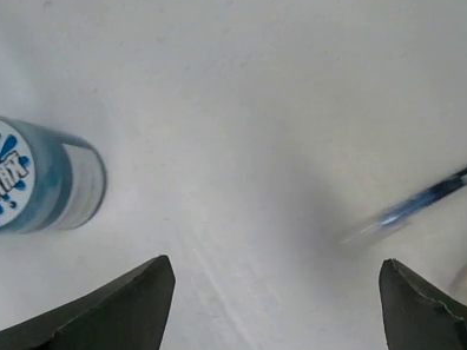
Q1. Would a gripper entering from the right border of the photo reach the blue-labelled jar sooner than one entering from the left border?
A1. No

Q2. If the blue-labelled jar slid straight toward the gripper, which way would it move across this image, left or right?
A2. Right

